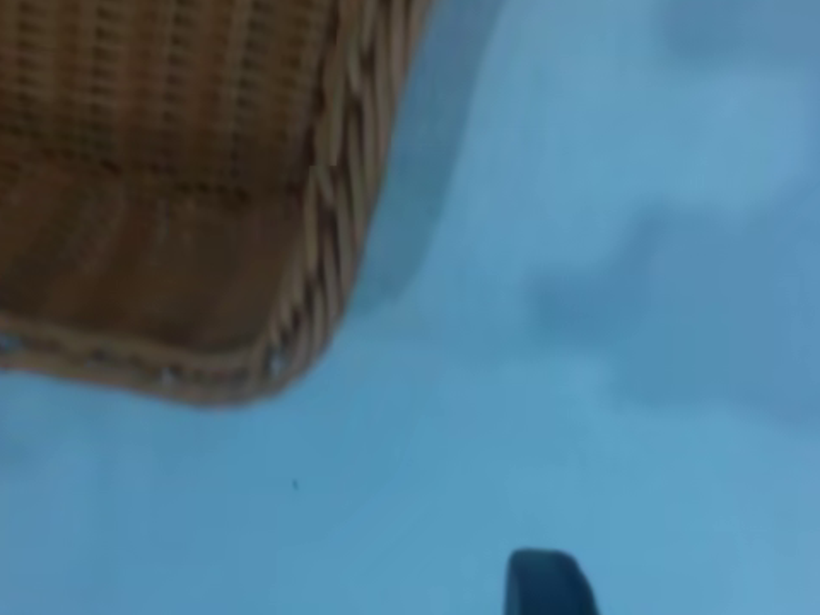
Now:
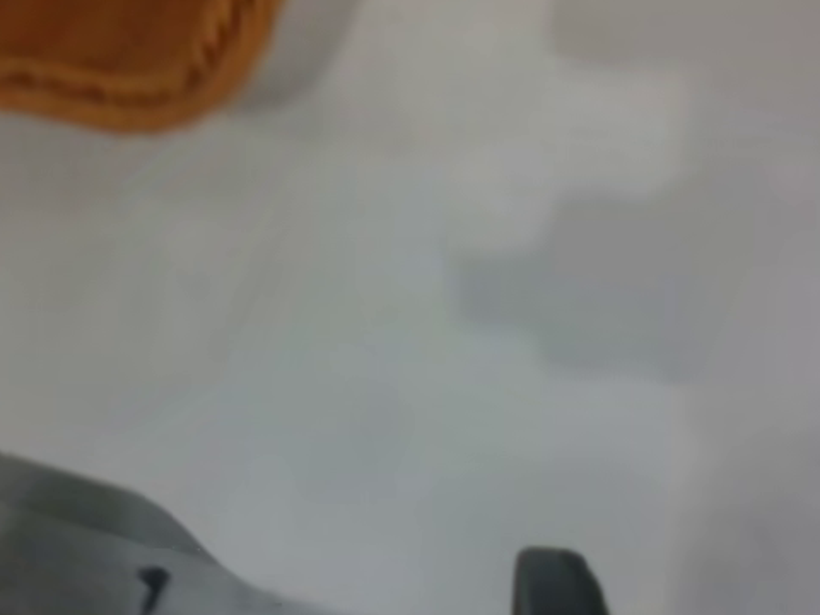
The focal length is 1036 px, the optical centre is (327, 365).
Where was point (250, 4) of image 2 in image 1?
[325, 283]
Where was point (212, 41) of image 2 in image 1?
[287, 325]
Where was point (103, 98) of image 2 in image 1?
[182, 373]
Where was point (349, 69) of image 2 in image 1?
[437, 277]
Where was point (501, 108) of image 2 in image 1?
[600, 312]
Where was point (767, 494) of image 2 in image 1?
out of view
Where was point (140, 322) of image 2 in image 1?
[238, 525]
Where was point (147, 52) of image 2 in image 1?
[228, 309]
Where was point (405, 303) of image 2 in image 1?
[509, 507]
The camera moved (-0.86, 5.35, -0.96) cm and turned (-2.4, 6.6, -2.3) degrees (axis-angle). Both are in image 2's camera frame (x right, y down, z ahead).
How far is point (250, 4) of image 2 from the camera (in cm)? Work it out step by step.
In image 1: (325, 283)
Lens distortion: small
Without the rotation = (325, 283) rotated by (2.4, -6.6, 2.3) degrees = (209, 236)
Parallax in y = 236 - 4 = 232 px
Pixels from centre = 236 - 365 = -129 px
Depth = (focal length * move down - pixels from centre * move ahead) / parallax = (1036 * 5.35 - (-129) * (-0.96)) / 232 = (5542.6 - 123.84) / 232 = 5418.76 / 232 = 23.4 cm
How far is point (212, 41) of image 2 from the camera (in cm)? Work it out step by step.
In image 1: (287, 325)
Lens distortion: small
Without the rotation = (287, 325) rotated by (2.4, -6.6, 2.3) degrees = (169, 277)
Parallax in y = 277 - 41 = 236 px
Pixels from centre = 277 - 365 = -88 px
Depth = (focal length * move down - pixels from centre * move ahead) / parallax = (1036 * 5.35 - (-88) * (-0.96)) / 236 = (5542.6 - 84.48) / 236 = 5458.12 / 236 = 23.1 cm
